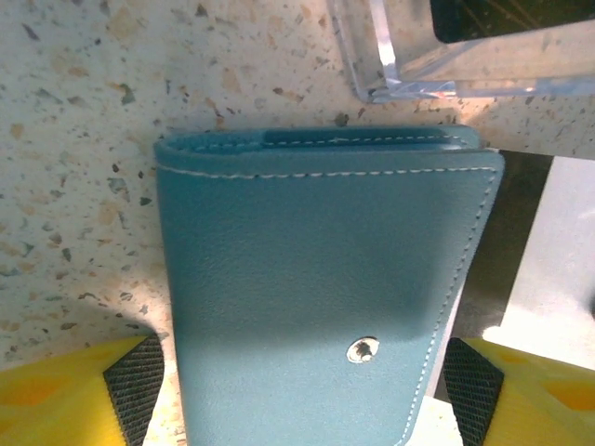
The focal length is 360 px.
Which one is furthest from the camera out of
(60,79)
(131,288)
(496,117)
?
(496,117)

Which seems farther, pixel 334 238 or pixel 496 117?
pixel 496 117

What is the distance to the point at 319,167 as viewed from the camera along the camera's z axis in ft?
0.219

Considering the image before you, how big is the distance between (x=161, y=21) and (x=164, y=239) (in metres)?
0.040

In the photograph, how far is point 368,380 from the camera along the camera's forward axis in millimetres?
101

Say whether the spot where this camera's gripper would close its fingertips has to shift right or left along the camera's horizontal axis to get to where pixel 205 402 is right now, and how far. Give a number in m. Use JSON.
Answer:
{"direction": "left", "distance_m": 0.024}

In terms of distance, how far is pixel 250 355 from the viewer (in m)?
0.084

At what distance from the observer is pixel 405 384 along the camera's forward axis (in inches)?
4.20

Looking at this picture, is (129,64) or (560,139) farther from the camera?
(560,139)

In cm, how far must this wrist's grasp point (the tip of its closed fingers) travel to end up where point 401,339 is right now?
2.7

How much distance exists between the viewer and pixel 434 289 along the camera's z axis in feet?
0.295

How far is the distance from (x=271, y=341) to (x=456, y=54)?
0.083 metres

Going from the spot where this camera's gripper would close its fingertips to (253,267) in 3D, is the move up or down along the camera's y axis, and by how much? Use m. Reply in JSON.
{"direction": "up", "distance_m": 0.025}

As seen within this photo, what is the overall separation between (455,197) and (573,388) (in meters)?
0.042

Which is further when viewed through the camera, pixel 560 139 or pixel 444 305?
pixel 560 139

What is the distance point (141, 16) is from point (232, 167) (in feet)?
0.100

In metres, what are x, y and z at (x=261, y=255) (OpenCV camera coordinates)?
(-0.007, 0.007, 0.072)

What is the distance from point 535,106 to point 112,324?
0.433ft

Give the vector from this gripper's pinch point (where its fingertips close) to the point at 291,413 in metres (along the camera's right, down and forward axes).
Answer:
(-0.003, 0.018, 0.006)

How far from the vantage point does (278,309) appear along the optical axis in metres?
0.080

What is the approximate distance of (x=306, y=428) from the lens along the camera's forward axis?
10.4 centimetres

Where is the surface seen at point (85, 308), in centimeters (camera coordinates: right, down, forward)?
(-4.8, 2.0, 8.1)

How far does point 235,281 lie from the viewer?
74 millimetres

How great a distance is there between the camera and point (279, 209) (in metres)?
0.068

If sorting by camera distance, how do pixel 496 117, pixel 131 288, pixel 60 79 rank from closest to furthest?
pixel 60 79 < pixel 131 288 < pixel 496 117

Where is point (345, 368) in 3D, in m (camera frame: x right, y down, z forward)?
(0.013, 0.039, 0.095)
